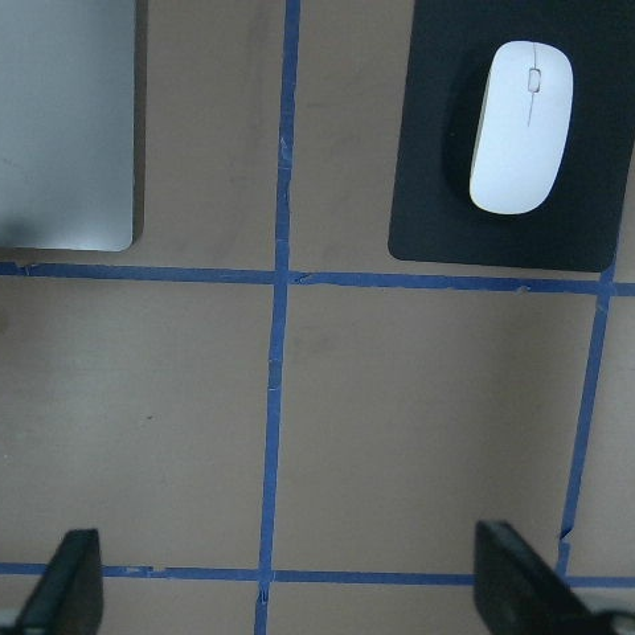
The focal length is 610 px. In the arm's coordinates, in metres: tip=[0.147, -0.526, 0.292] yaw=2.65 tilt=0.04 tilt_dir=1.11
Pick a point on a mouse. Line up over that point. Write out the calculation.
Mouse: pixel (528, 99)
Going straight down, the gripper lands at: (255, 344)
Error right in the picture ≈ 0.179 m
Error up in the picture ≈ 0.165 m
Picture right, in the arm's axes = (cos(yaw), sin(yaw)) = (cos(2.65), sin(2.65)) = (-0.882, 0.472)
Picture up, in the arm's axes = (-sin(yaw), cos(yaw)) = (-0.472, -0.882)
Move = error right × picture right + error up × picture up = 0.179 × (-0.882, 0.472) + 0.165 × (-0.472, -0.882) = (-0.236, -0.061) m
New position = tip + move = (0.147, -0.526) + (-0.236, -0.061) = (-0.089, -0.587) m
Distance to move = √((-0.236)² + (-0.061)²) = 0.244 m
Already lined up (within 0.02 m)? 0.244 ≥ 0.02, so no
